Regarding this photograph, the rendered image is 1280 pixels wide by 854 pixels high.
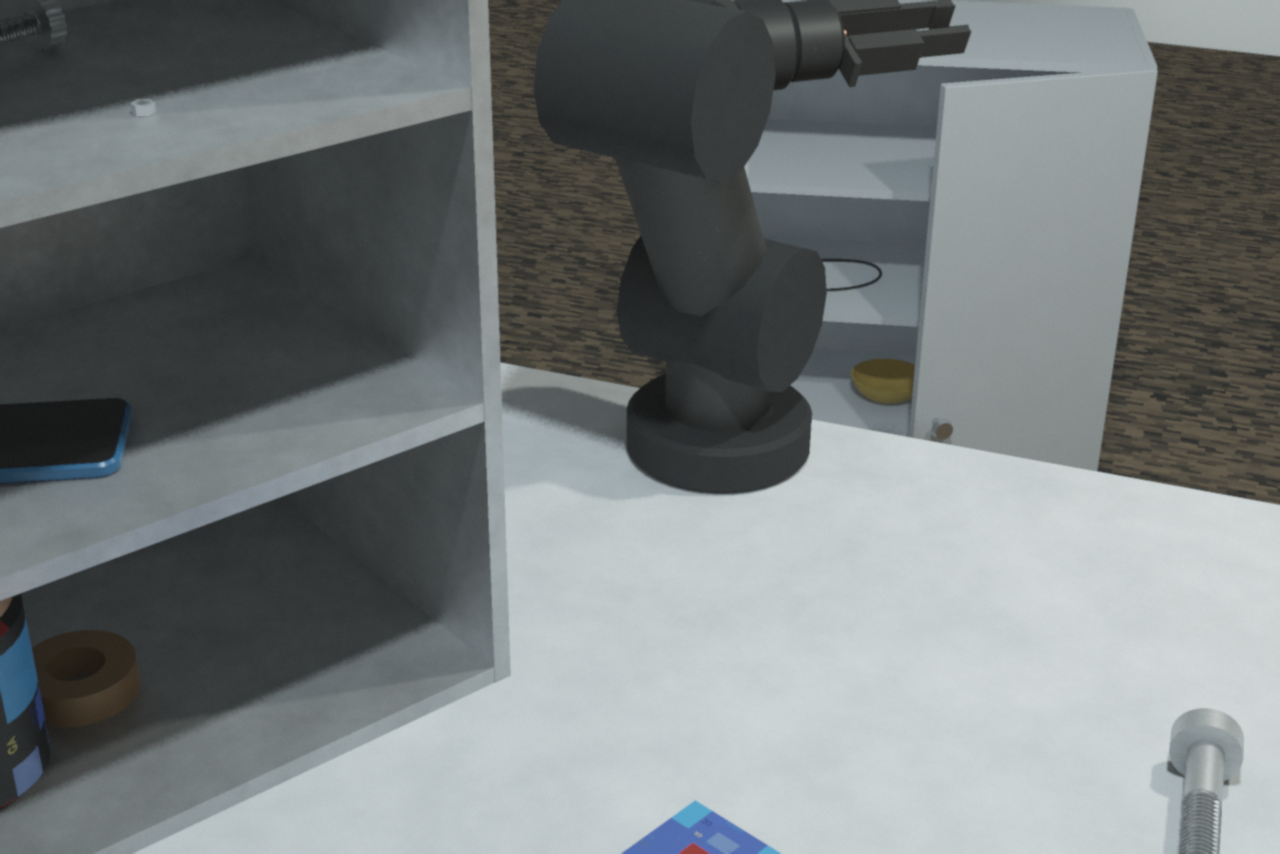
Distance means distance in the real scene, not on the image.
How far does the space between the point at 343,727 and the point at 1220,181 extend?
12.136ft

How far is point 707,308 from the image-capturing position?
1.17 metres

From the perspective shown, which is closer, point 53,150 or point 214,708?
point 53,150

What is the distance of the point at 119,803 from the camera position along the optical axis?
92.9cm

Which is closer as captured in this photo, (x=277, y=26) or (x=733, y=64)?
(x=277, y=26)

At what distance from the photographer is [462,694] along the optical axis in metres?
1.03

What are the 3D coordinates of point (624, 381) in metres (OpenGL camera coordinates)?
(-0.029, 0.085, -3.343)

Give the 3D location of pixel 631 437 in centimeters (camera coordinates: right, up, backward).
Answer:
(-0.6, -0.7, -125.2)

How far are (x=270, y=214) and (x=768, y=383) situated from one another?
0.34 meters

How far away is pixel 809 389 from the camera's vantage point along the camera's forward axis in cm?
254.4

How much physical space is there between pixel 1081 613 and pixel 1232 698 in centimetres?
10.9

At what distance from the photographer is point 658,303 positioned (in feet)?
3.92

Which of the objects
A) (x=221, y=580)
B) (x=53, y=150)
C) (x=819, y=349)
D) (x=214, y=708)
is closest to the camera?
(x=53, y=150)

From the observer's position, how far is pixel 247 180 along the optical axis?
3.573 ft

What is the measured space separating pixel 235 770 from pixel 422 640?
0.15m

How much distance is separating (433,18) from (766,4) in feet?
1.85

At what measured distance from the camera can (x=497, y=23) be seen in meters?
5.36

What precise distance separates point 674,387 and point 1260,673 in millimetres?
421

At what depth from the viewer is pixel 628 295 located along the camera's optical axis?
1.21m

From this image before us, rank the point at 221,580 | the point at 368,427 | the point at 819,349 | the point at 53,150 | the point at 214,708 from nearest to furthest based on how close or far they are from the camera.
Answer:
1. the point at 53,150
2. the point at 368,427
3. the point at 214,708
4. the point at 221,580
5. the point at 819,349

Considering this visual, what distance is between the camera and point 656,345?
121.3cm

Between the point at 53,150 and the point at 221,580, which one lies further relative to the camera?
the point at 221,580

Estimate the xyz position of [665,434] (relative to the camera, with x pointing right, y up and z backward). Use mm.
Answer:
(17, -5, -1227)
